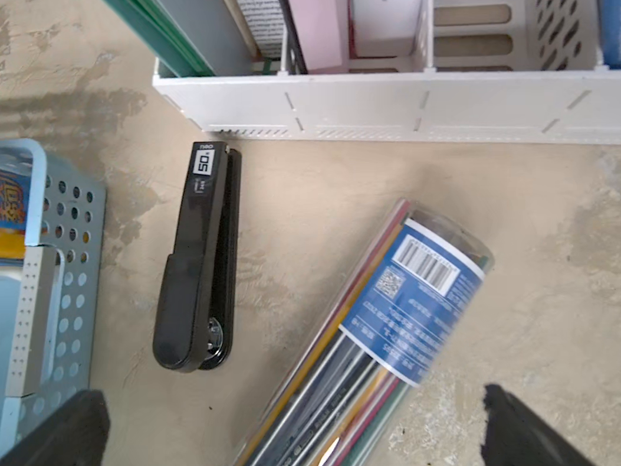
If the gripper moves 7.6 cm in the direction it points, is it still short of the black stapler seen at (199, 282), or not?
Yes
Looking at the image, is the black stapler seen at (199, 282) situated on the gripper's left or right?
left
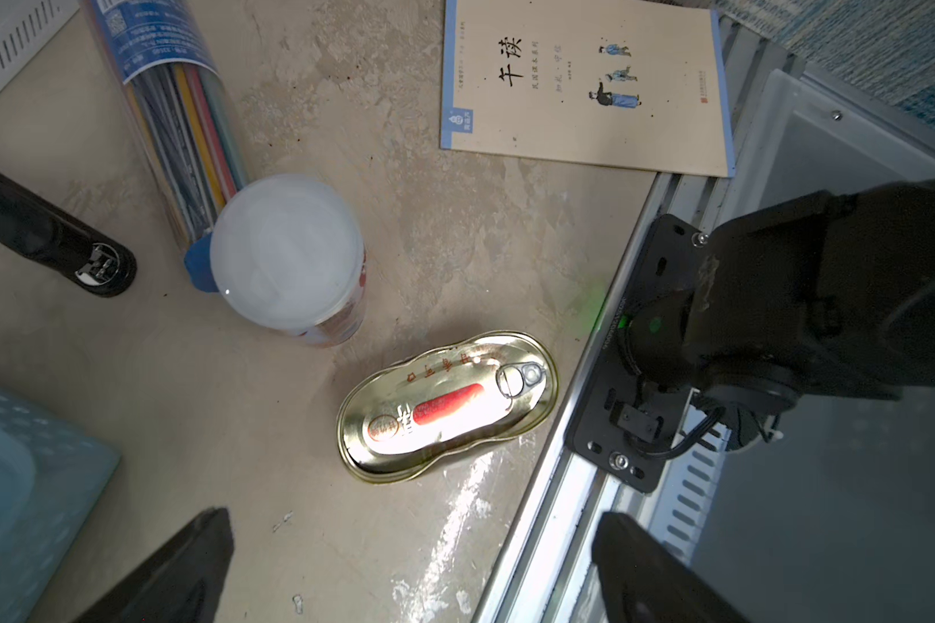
If the gripper moves 10 cm in the direction it points, is it still short of the gold oval tin seen at (474, 392), or not?
Yes
Looking at the image, is the gold oval tin seen at (474, 392) situated on the gripper's left or right?
right
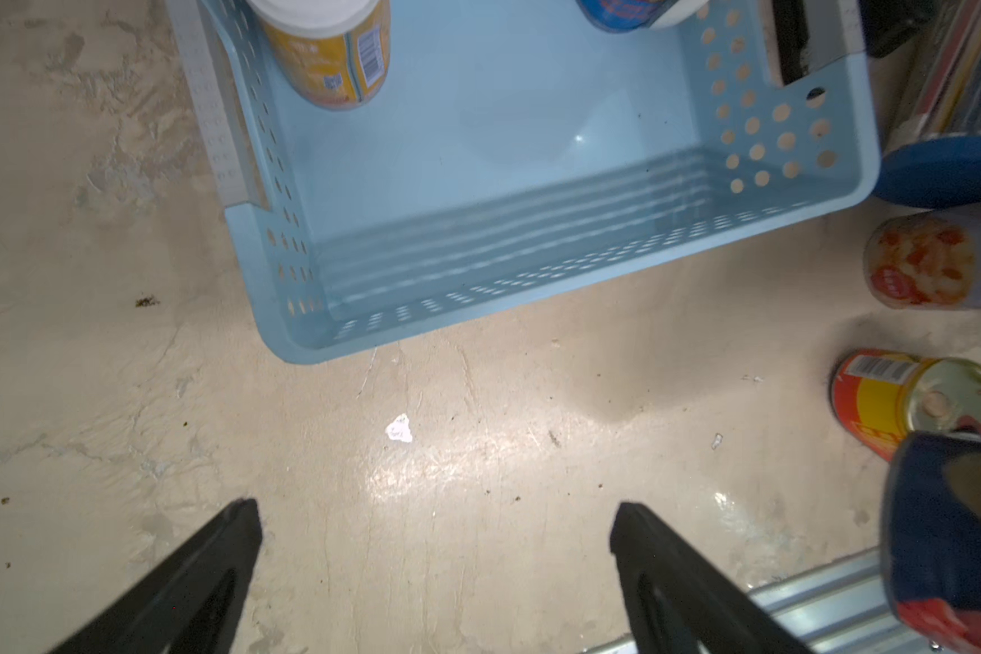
If the gripper moves 40 cm in the direction it points, is it still short of the blue basket seen at (553, 155), or not?
No
Looking at the image, is the blue basket seen at (553, 155) situated on the gripper's left or right?
right
